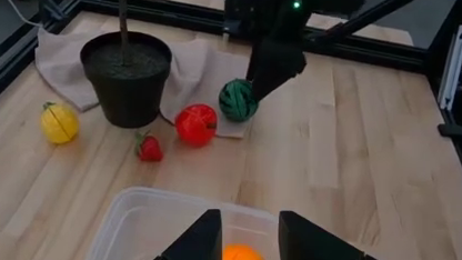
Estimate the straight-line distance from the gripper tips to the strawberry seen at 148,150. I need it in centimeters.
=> Measured at the fingertips, my distance to the strawberry seen at 148,150 is 38.7 cm.
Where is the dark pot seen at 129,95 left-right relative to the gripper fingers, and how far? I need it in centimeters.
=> The side-to-side move that centers the gripper on the dark pot seen at 129,95 is 12.9 cm left.
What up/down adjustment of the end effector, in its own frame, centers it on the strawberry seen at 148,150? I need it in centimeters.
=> The gripper's vertical error to the strawberry seen at 148,150, expressed in its own frame, is 8.5 cm down.
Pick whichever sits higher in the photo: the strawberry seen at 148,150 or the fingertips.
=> The strawberry seen at 148,150 is higher in the photo.
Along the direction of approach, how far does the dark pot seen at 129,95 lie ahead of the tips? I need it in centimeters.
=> The gripper's remaining advance to be level with the dark pot seen at 129,95 is 37.8 cm.
